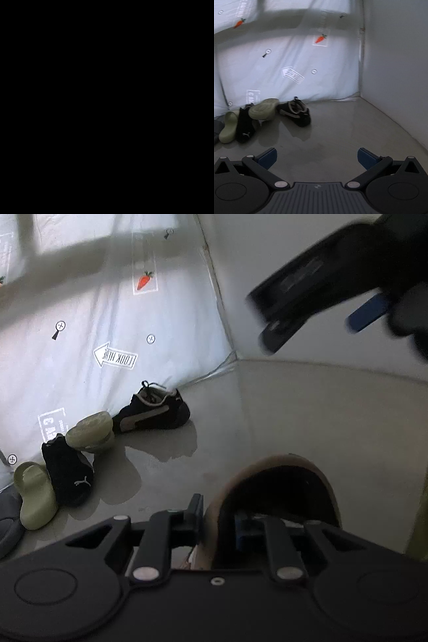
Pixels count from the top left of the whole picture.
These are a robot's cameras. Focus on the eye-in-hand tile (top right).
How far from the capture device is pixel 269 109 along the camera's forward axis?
1.621 feet

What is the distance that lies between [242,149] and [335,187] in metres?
0.47

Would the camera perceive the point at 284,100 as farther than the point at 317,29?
Yes

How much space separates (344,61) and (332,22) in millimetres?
256

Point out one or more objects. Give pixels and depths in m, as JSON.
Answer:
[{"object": "black shoe", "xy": [244, 125], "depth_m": 0.455}, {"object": "black sneaker", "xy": [294, 112], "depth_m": 0.510}, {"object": "upturned olive slide", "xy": [263, 109], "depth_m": 0.491}, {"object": "white wall", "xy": [400, 57], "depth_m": 0.465}, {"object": "white plastic sheet", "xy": [285, 66], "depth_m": 0.626}]

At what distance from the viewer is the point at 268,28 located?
0.51 metres

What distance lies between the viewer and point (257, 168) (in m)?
0.07

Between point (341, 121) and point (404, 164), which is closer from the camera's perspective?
point (404, 164)

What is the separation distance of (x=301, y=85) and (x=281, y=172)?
1.627 ft

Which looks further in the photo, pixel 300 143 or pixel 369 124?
pixel 369 124

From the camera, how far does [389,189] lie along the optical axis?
47 mm

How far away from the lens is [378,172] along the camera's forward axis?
0.07 meters

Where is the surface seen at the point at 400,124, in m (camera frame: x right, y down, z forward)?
(0.393, 0.076, 0.523)

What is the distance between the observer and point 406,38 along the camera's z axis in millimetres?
389

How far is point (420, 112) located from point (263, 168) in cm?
56.6

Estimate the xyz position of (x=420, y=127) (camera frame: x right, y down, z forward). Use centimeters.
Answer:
(42.6, 7.0, 40.1)

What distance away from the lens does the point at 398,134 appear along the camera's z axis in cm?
46.7

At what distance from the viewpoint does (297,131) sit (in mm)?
499
